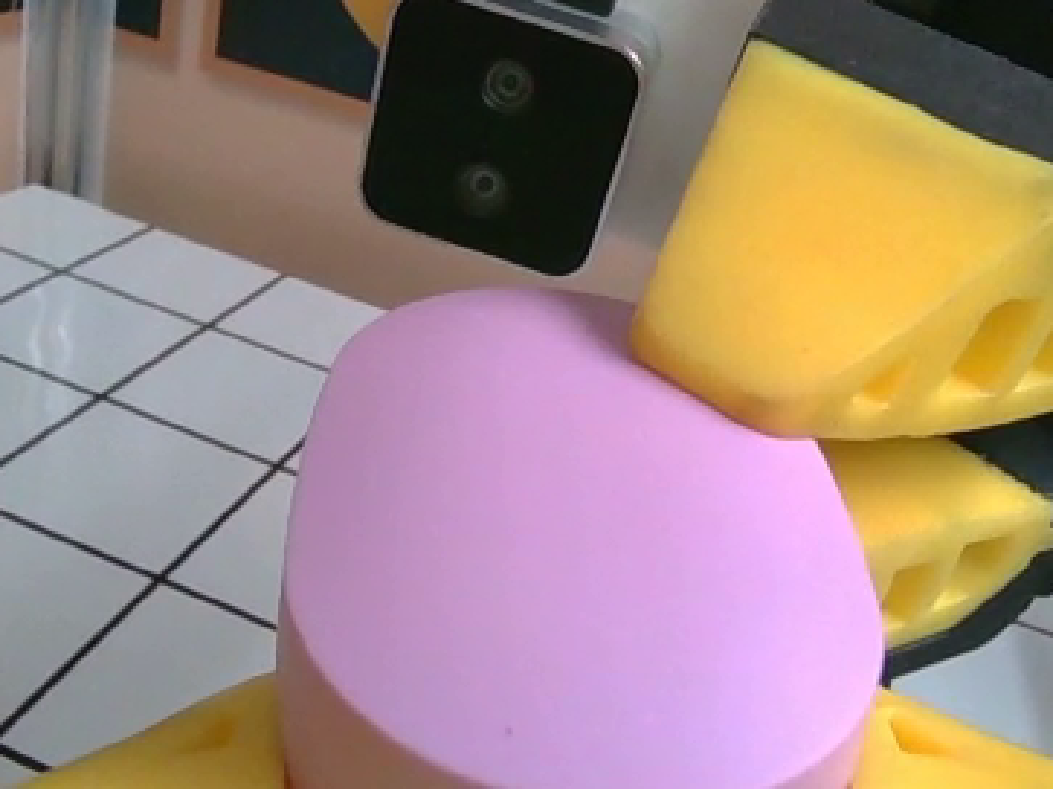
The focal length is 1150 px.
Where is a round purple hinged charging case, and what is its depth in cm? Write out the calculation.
Location: (581, 657)
Opposite edges: (283, 628), (878, 678)
Apparent span = √((878 − 283)² + (678 − 628)²) = 597 px
True span ≈ 3.8 cm
Distance from the camera = focal length × true span ÷ apparent span = 1150 × 3.8 ÷ 597 = 7.3 cm
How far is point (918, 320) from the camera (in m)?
0.09
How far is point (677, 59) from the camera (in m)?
0.19
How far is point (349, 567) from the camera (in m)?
0.07
